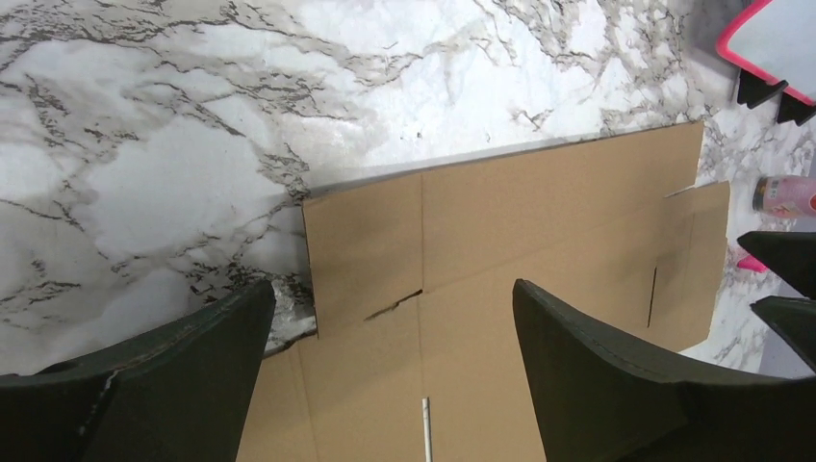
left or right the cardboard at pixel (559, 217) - Right.
